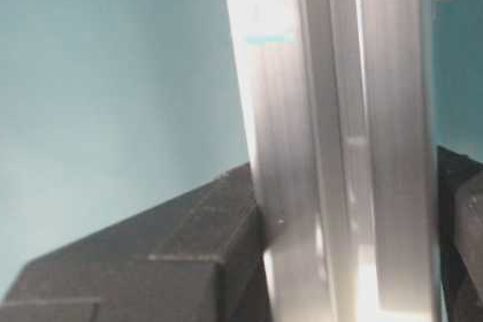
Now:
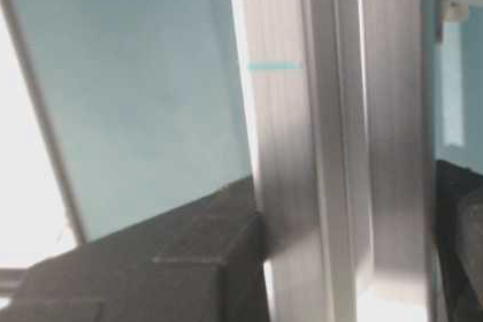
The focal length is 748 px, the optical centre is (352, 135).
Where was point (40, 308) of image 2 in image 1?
on the gripper
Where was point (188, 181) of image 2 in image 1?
out of view
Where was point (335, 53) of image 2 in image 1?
moved
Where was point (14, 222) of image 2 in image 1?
out of view
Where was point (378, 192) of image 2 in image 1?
moved
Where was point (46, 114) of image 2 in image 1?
out of view
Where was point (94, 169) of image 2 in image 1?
out of view
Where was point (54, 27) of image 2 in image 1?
out of view
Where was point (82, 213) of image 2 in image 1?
out of view
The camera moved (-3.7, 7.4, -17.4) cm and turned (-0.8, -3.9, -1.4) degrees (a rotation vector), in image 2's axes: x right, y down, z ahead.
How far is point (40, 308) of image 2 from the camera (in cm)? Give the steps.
In image 1: it moves with the camera, so can't triangulate
Depth ≈ 7.8 cm
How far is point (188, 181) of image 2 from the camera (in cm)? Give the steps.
In image 1: out of view, so can't triangulate
Depth ≈ 52.6 cm
